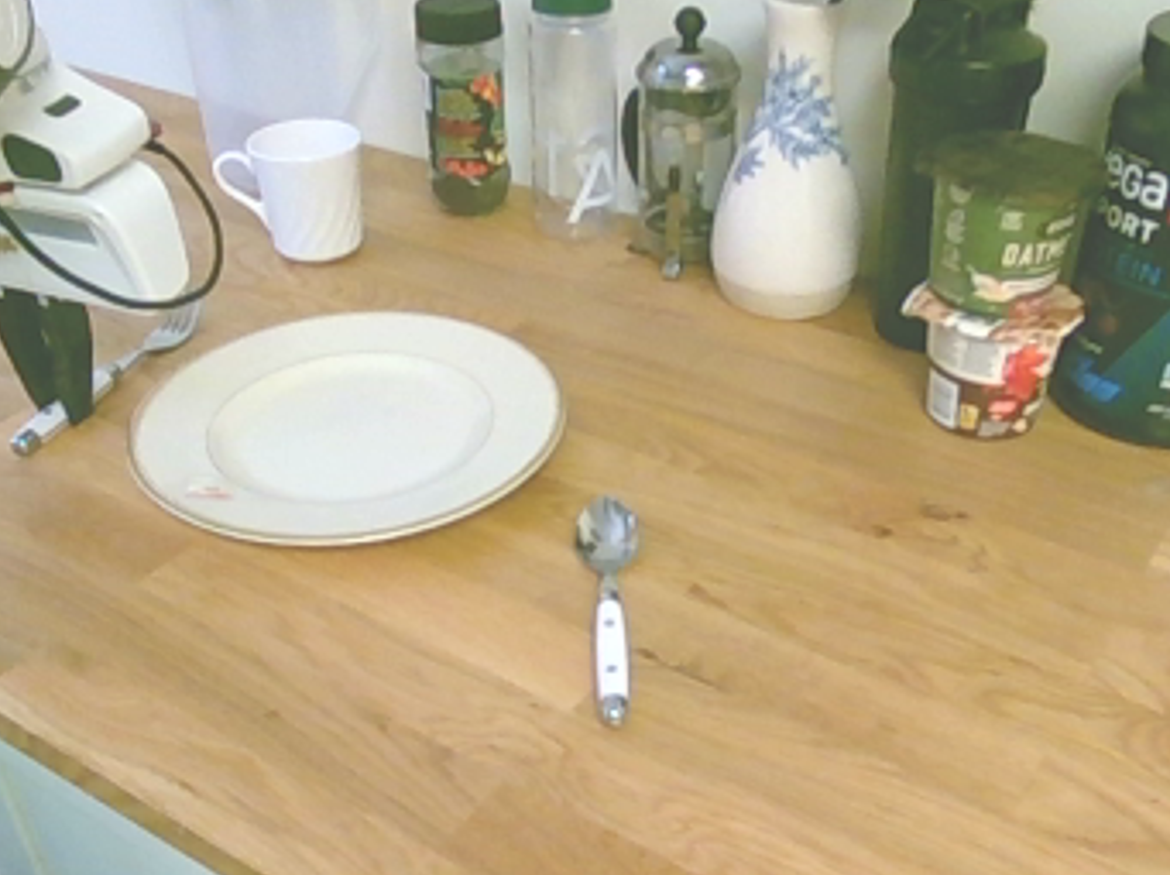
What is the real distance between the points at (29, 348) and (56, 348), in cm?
2.2
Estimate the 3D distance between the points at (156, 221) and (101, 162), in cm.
4.4
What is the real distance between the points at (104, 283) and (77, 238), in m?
0.026
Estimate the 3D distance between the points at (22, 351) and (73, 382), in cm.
3.4
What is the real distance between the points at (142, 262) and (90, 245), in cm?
3.1
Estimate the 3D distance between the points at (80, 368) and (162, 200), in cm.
13.9
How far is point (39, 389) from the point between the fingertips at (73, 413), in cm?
2.7
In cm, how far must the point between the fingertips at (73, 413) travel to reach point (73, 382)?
3.5
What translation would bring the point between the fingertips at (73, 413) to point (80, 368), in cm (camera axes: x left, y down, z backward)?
-1.5, -2.3, 2.8
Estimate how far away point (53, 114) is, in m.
0.682
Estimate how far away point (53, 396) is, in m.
0.821
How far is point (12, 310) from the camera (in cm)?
78.0
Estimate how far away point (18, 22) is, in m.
0.618
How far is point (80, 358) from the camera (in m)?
0.804
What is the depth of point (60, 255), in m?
0.729
